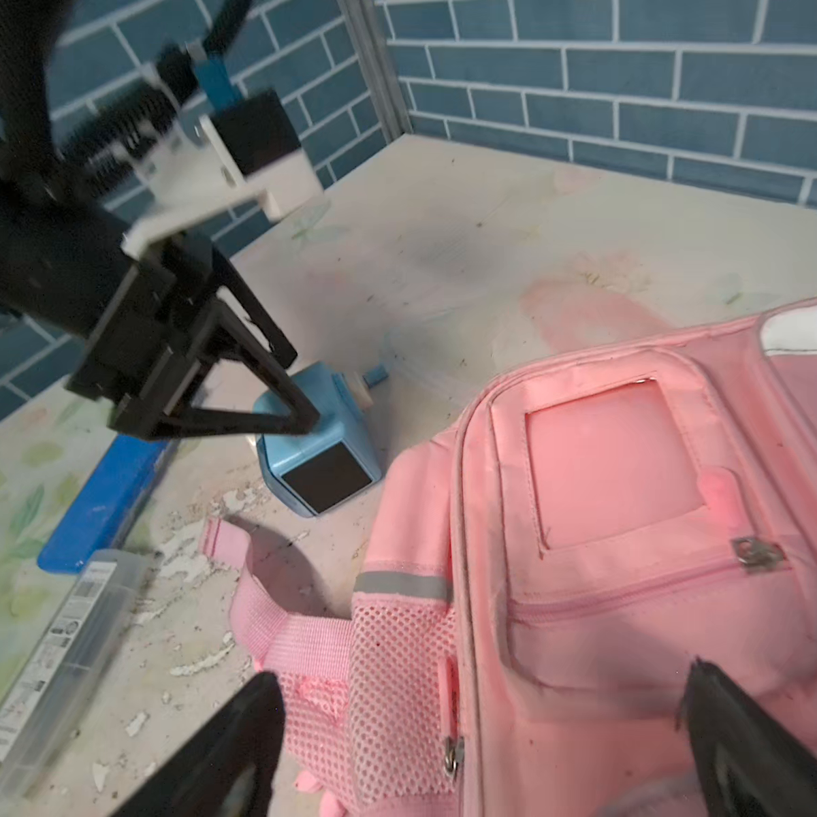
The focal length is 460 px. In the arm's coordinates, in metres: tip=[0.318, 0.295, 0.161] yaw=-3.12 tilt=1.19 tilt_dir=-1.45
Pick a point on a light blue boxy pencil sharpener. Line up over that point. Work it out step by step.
Light blue boxy pencil sharpener: at (317, 454)
Going straight down, the gripper lands at: (530, 750)
Offset right in the image: about -0.119 m
Offset up in the image: about 0.142 m
Image right, in the arm's axes = (cos(yaw), sin(yaw)) = (cos(-3.12), sin(-3.12)) = (-1.000, -0.022)
Image up, in the arm's axes = (-sin(yaw), cos(yaw)) = (0.022, -1.000)
Move = offset right * image right + offset up * image up = -0.119 * (-1.000, -0.022) + 0.142 * (0.022, -1.000) = (0.122, -0.139) m
New position = tip + move = (0.318, 0.295) + (0.122, -0.139) = (0.440, 0.156) m
Distance to move = sqrt(0.122^2 + (-0.139)^2) = 0.185 m
Lined up before the move (within 0.02 m)? 0.185 >= 0.02, so no
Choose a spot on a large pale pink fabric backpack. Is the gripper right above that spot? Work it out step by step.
Large pale pink fabric backpack: at (732, 566)
Going straight down, the gripper lands at: (530, 750)
Offset right in the image: about 0.079 m
Offset up in the image: about 0.050 m
Image right, in the arm's axes = (cos(yaw), sin(yaw)) = (cos(-3.12), sin(-3.12)) = (-1.000, -0.022)
Image up, in the arm's axes = (-sin(yaw), cos(yaw)) = (0.022, -1.000)
Move = offset right * image right + offset up * image up = 0.079 * (-1.000, -0.022) + 0.050 * (0.022, -1.000) = (-0.078, -0.052) m
New position = tip + move = (0.318, 0.295) + (-0.078, -0.052) = (0.240, 0.243) m
Distance to move = sqrt((-0.078)^2 + (-0.052)^2) = 0.094 m
Lined up (within 0.02 m)? 0.094 >= 0.02, so no
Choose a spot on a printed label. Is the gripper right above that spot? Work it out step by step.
Printed label: at (52, 658)
Going straight down, the gripper lands at: (530, 750)
Offset right in the image: about -0.291 m
Offset up in the image: about 0.053 m
Image right, in the arm's axes = (cos(yaw), sin(yaw)) = (cos(-3.12), sin(-3.12)) = (-1.000, -0.022)
Image up, in the arm's axes = (-sin(yaw), cos(yaw)) = (0.022, -1.000)
Move = offset right * image right + offset up * image up = -0.291 * (-1.000, -0.022) + 0.053 * (0.022, -1.000) = (0.292, -0.047) m
New position = tip + move = (0.318, 0.295) + (0.292, -0.047) = (0.610, 0.248) m
Distance to move = sqrt(0.292^2 + (-0.047)^2) = 0.296 m
Lined up (within 0.02 m)? 0.296 >= 0.02, so no
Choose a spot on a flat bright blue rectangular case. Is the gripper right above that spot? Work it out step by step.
Flat bright blue rectangular case: at (109, 495)
Going straight down, the gripper lands at: (530, 750)
Offset right in the image: about -0.316 m
Offset up in the image: about 0.162 m
Image right, in the arm's axes = (cos(yaw), sin(yaw)) = (cos(-3.12), sin(-3.12)) = (-1.000, -0.022)
Image up, in the arm's axes = (-sin(yaw), cos(yaw)) = (0.022, -1.000)
Move = offset right * image right + offset up * image up = -0.316 * (-1.000, -0.022) + 0.162 * (0.022, -1.000) = (0.320, -0.155) m
New position = tip + move = (0.318, 0.295) + (0.320, -0.155) = (0.638, 0.140) m
Distance to move = sqrt(0.320^2 + (-0.155)^2) = 0.356 m
Lined up (within 0.02 m)? 0.356 >= 0.02, so no
